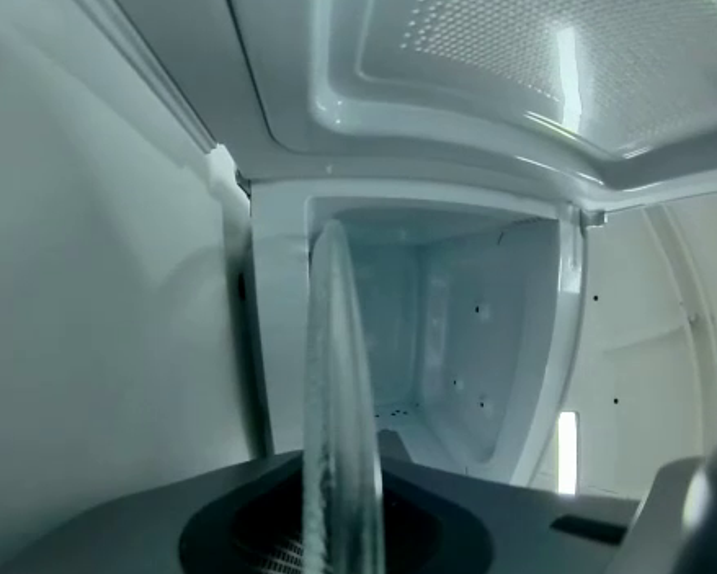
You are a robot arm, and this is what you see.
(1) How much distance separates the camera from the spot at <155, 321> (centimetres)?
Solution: 6.7 centimetres
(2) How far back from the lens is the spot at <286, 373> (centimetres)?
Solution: 12.8 centimetres
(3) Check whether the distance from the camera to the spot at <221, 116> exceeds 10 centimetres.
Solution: no
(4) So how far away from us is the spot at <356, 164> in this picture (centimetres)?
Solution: 10.8 centimetres
